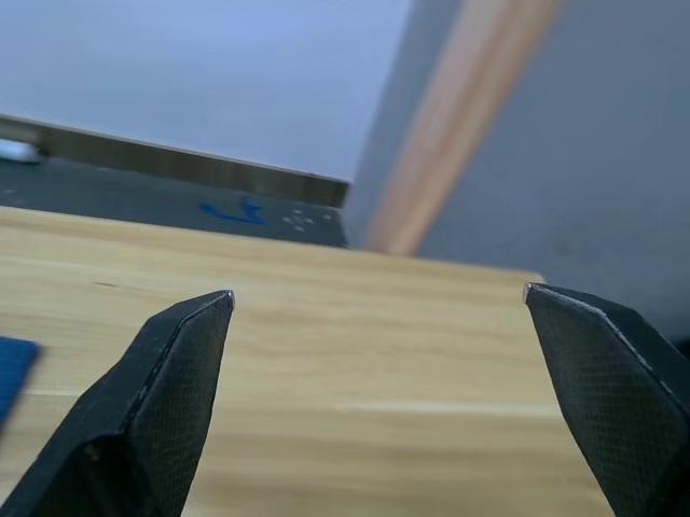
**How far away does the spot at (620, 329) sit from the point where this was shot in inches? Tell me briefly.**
Approximately 3 in.

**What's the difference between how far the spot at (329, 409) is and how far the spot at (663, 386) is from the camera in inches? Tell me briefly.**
5 in, approximately.

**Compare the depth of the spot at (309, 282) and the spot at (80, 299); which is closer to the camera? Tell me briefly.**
It's the spot at (80, 299).

